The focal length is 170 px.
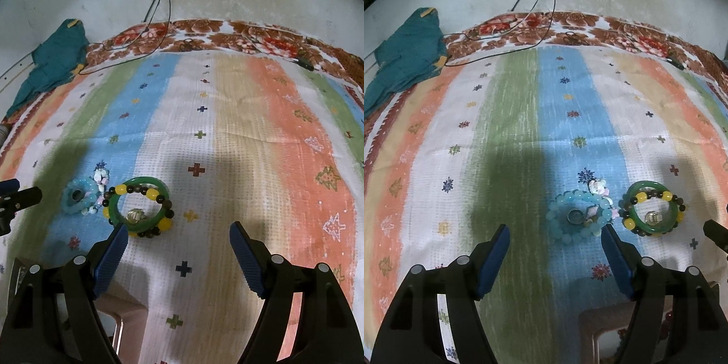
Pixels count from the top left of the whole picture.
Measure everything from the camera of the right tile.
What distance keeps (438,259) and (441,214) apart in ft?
0.190

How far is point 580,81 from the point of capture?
0.312m

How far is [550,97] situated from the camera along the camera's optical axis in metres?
0.288

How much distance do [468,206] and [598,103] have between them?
0.269m

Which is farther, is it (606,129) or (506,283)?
(606,129)

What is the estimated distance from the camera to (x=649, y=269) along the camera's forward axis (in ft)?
0.211

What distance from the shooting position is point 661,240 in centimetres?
17.1

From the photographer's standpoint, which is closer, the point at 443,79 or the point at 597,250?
the point at 597,250

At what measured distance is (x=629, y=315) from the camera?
132 millimetres

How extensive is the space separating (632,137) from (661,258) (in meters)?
0.180

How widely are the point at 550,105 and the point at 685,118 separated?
293 mm

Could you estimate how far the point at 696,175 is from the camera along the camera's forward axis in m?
0.204

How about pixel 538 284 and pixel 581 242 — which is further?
pixel 581 242

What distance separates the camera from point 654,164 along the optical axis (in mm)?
215

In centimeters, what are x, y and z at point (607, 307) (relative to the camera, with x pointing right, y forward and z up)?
(6.5, 14.1, -13.6)

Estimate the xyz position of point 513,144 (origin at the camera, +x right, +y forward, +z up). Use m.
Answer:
(-0.048, 0.241, 0.053)

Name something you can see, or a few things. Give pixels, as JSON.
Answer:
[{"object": "blue bracelet", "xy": [577, 216]}, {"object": "box", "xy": [608, 331]}]

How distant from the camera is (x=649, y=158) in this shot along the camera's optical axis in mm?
220
